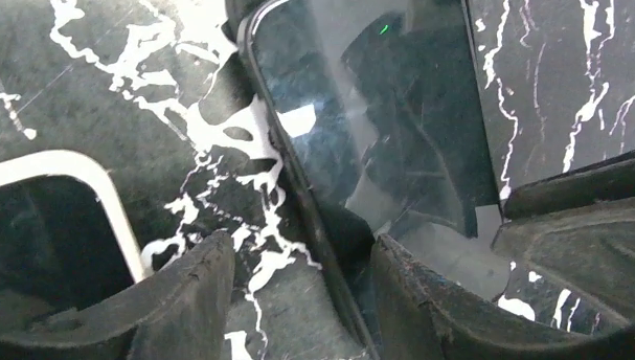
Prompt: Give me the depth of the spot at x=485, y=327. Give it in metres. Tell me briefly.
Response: That's 0.073 metres.

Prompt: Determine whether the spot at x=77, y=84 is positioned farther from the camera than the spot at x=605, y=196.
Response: No

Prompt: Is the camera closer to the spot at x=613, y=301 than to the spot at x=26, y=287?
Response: No

